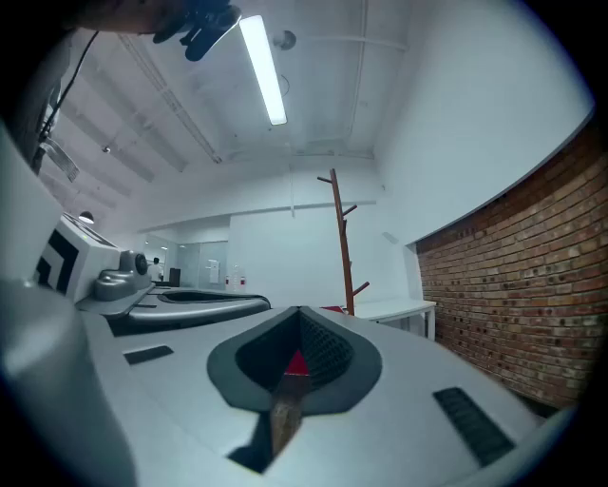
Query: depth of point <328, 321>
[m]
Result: about 0.08 metres
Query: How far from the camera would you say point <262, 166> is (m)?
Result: about 2.26 metres
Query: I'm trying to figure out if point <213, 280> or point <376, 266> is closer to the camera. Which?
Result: point <376, 266>
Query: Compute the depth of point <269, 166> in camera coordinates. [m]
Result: about 2.24 metres
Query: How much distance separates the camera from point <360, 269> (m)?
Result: about 1.73 metres
